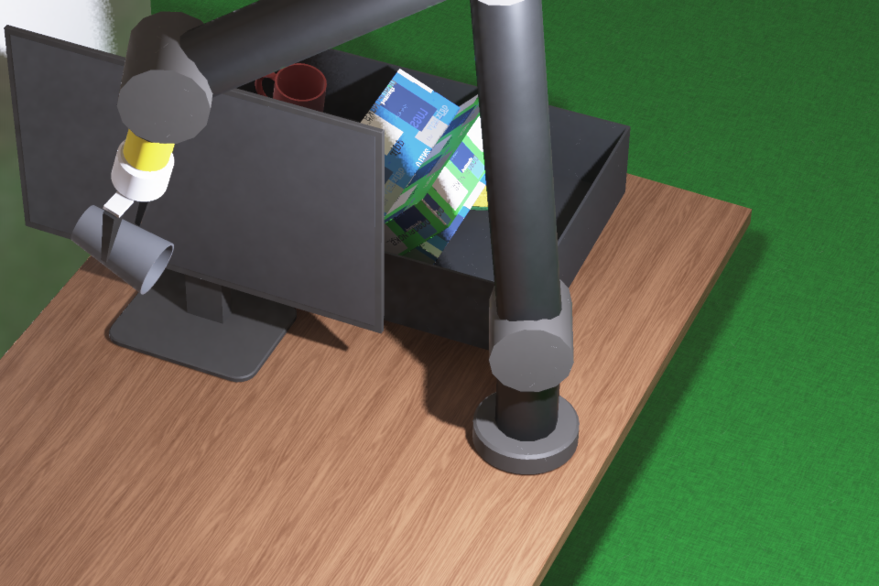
Operator: Is it the monitor located at x=223, y=208 or the point at x=79, y=258 that's closer to the camera?
A. the monitor located at x=223, y=208
B. the point at x=79, y=258
Robot: A
Operator: Estimate how far from the lens the point at x=668, y=15 is.
A. 5.50 m
B. 2.52 m
Robot: A
Operator: Guess how far the cup located at x=127, y=251 is from the lens.
A. 1.92 m
B. 3.24 m
C. 1.14 m
D. 0.68 m
Robot: B
Operator: The point at x=699, y=39 vs the point at x=221, y=546: is the first one farther from the camera?
A. Yes
B. No
Robot: A
Operator: Distance from the cup located at x=127, y=251 to the monitor located at x=223, y=208?
A. 0.26 m
B. 0.45 m
C. 0.77 m
D. 1.33 m
Robot: A
Operator: Estimate depth: the point at x=45, y=169.
A. 6.77 m
B. 3.57 m
Robot: B
